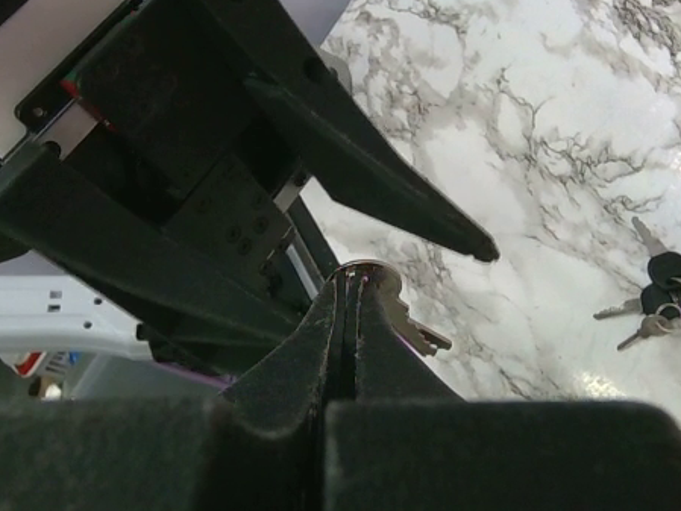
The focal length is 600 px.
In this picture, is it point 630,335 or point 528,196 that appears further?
point 528,196

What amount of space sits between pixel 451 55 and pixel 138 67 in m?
0.390

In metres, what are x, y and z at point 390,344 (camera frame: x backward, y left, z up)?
(-0.101, -0.008, -0.015)

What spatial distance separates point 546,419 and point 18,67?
16.7cm

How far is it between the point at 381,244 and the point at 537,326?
167 millimetres

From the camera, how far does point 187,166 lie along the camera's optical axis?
7.20 inches

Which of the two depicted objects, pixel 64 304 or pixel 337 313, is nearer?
pixel 337 313

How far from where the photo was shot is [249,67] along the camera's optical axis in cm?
17.6

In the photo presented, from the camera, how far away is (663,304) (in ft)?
1.065

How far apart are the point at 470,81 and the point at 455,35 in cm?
5.5

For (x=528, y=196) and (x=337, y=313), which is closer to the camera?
(x=337, y=313)

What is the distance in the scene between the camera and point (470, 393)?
414 mm

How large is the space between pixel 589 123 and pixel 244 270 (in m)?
0.283

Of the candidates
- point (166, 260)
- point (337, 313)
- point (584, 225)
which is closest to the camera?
point (337, 313)

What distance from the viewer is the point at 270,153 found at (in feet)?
0.715

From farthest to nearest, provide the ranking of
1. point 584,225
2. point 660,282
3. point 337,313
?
point 584,225 > point 660,282 > point 337,313

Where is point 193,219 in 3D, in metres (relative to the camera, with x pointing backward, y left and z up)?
(-0.191, 0.046, 0.012)

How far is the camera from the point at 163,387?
2.323 feet

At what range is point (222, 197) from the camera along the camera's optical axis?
197 millimetres

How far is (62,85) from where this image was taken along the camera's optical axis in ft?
0.525

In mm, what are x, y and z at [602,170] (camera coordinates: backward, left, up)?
(-375, -171, 55)

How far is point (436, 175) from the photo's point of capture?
0.483 meters

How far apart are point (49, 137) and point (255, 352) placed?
91 millimetres
